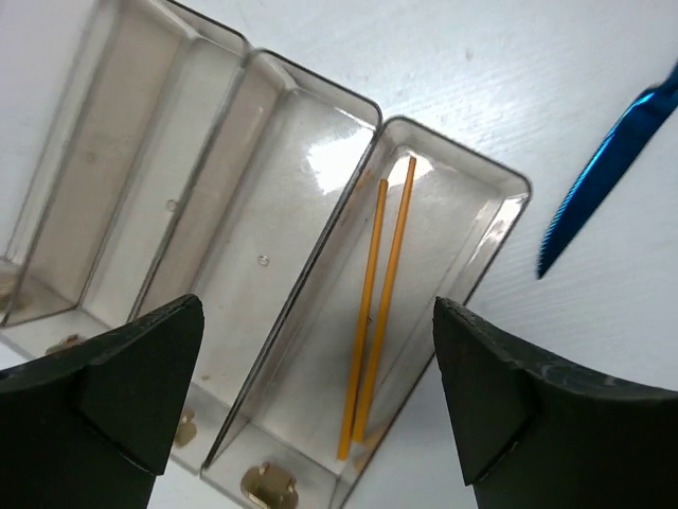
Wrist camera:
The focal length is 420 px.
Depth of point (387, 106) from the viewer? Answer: around 25.8 cm
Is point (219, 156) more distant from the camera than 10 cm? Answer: yes
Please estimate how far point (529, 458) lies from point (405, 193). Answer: around 19.8 cm
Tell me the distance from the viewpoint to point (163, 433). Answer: around 11.7 cm
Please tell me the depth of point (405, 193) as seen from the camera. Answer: around 25.8 cm
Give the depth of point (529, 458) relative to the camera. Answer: around 7.5 cm
